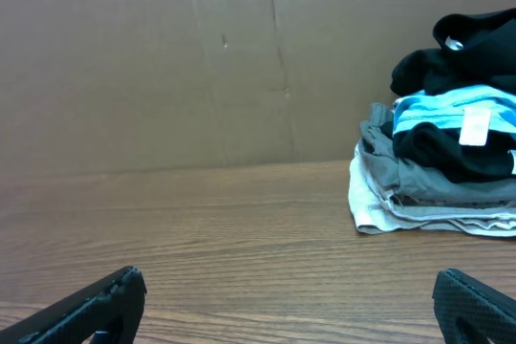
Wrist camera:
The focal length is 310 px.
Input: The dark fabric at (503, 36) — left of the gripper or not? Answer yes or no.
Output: No
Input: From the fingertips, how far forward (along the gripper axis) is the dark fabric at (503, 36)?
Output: 34.4 centimeters
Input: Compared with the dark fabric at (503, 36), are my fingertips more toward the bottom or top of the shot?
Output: Bottom
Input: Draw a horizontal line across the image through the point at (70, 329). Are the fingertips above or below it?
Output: Above
